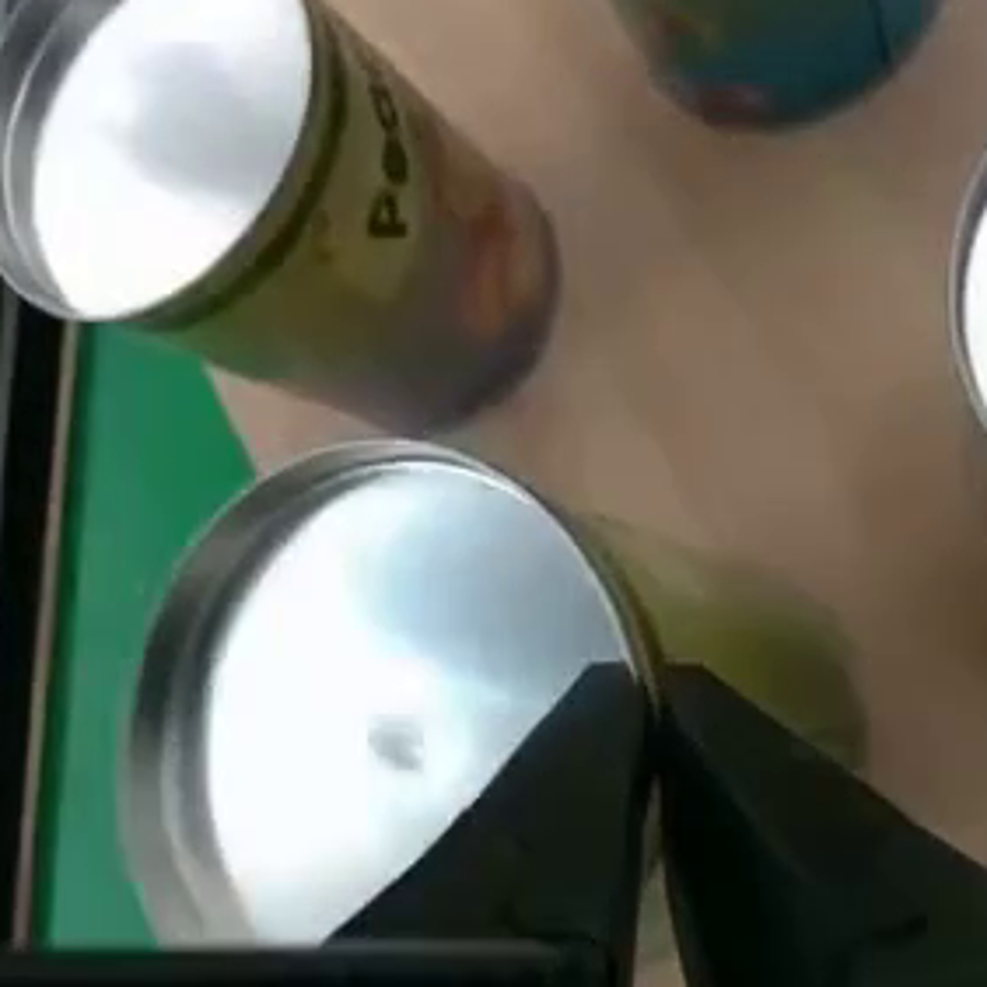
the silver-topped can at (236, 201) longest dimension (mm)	111
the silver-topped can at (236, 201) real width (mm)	60
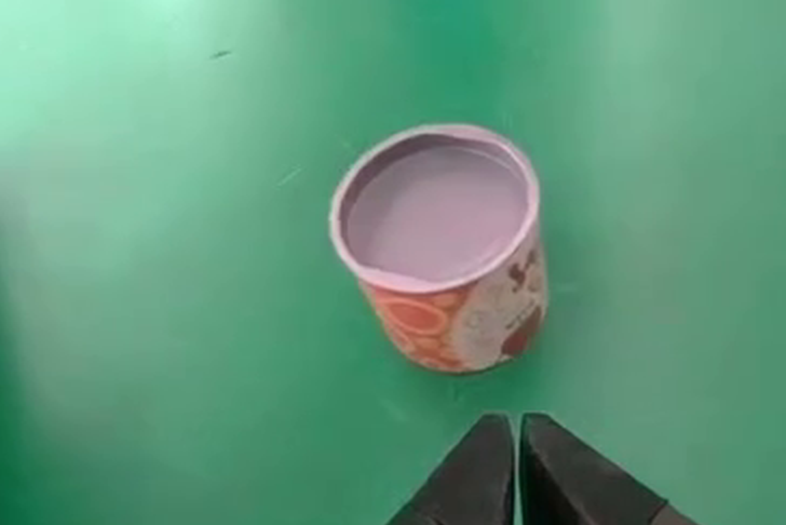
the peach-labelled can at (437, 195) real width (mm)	58
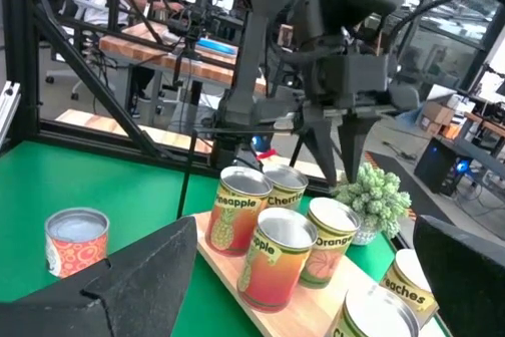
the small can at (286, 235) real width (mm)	57
